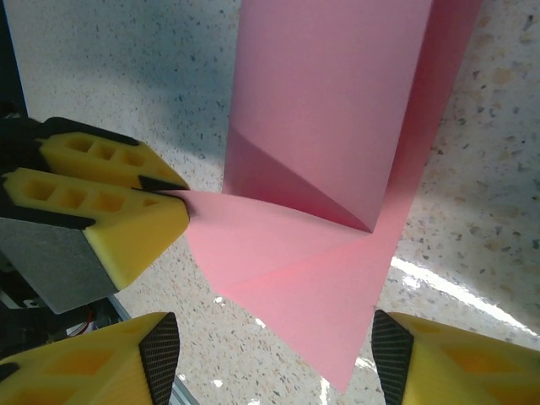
The 3D distance between point 94,56 and point 497,64 comes to 30.6 cm.
The camera is separated from point 202,240 by 16.3 cm.
Judging by eye, point 94,56 is 28.5 cm from the camera.
A straight line from point 268,156 to point 65,203 would be 8.3 cm long.
Between point 65,203 and point 497,64, the more distant from the lens is point 65,203.
